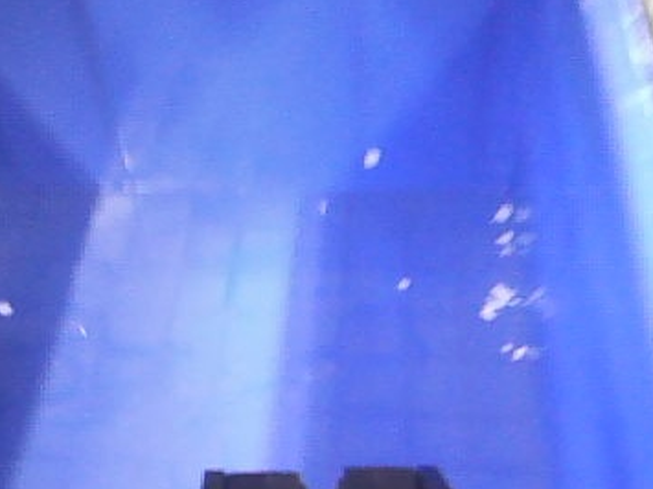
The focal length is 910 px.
Report the depth value at point (61, 21). No need to be exact. Say it as you would aloud. Answer: Forty-seven centimetres
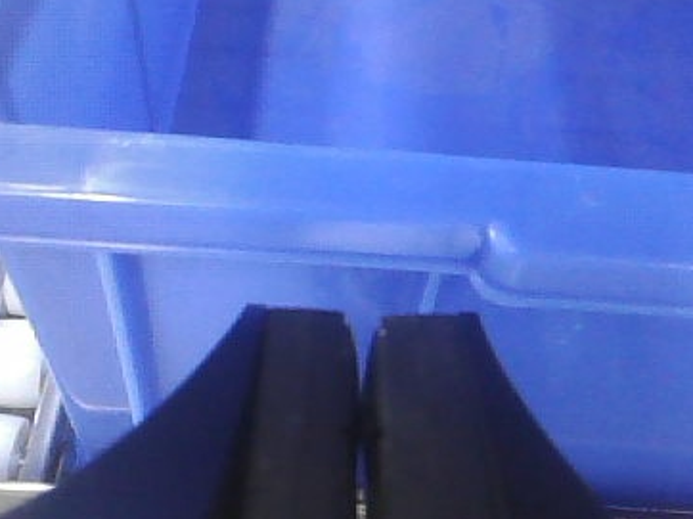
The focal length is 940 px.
Report the depth value at point (397, 121). No need to be exact. Say it as you would aloud. Answer: Forty-one centimetres
